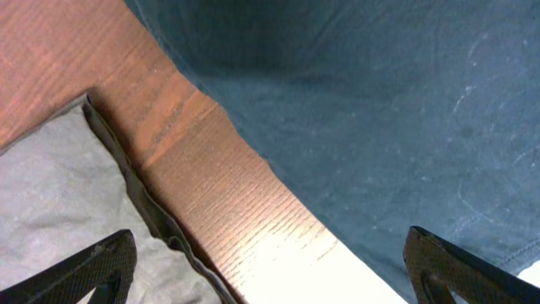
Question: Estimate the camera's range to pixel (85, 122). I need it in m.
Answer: Maybe 0.246m.

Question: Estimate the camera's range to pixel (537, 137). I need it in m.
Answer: Maybe 0.217m.

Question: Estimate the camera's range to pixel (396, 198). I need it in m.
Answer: Maybe 0.230m.

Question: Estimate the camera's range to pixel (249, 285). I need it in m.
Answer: Maybe 0.255m.

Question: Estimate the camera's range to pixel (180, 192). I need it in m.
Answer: Maybe 0.252m.

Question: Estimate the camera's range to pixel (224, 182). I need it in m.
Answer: Maybe 0.249m.

